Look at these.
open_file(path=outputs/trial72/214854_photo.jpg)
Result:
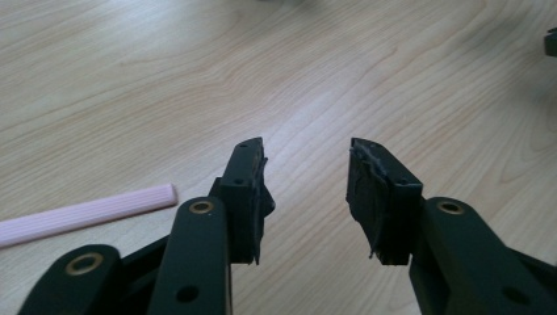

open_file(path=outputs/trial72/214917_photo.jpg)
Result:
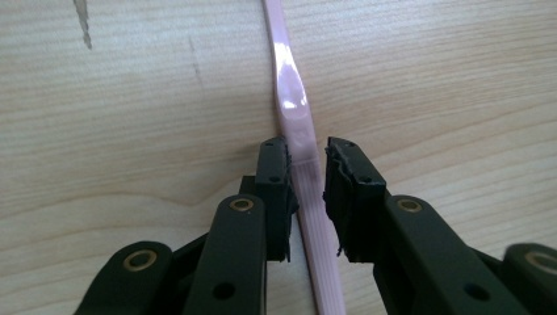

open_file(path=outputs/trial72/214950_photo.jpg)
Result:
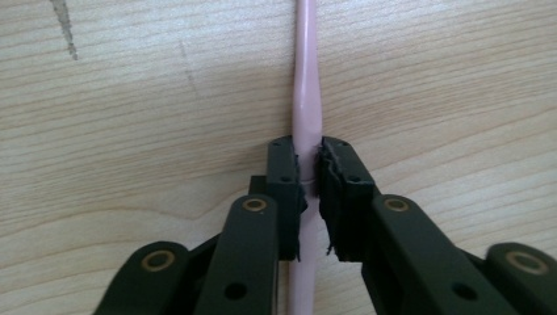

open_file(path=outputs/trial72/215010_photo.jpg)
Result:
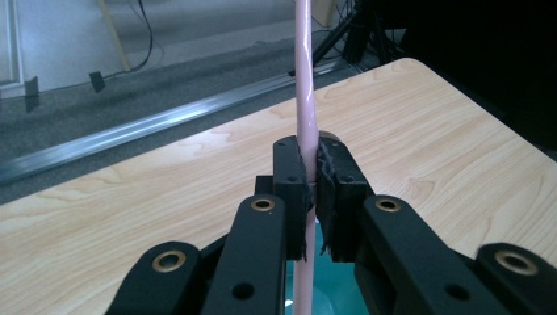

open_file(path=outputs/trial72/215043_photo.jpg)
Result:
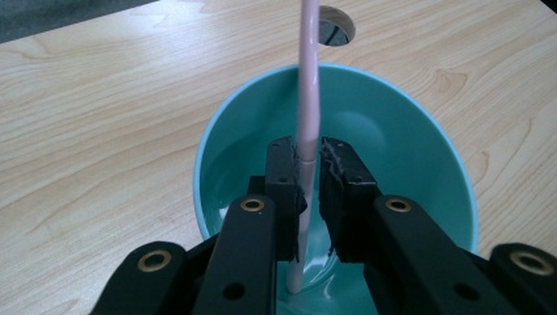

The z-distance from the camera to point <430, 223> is 0.06 metres.
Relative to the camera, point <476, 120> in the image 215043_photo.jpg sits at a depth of 0.24 metres.
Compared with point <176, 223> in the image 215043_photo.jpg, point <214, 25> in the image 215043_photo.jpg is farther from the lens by 0.07 metres.
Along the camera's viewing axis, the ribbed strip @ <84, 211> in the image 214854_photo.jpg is 0.15 metres out.
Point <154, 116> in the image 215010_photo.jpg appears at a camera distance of 1.19 metres.
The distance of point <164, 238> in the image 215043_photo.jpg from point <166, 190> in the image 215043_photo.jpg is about 0.03 metres.
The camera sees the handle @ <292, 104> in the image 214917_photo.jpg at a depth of 0.11 metres.
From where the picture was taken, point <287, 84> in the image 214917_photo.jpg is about 0.11 metres away.
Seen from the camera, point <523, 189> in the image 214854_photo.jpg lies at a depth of 0.21 metres.
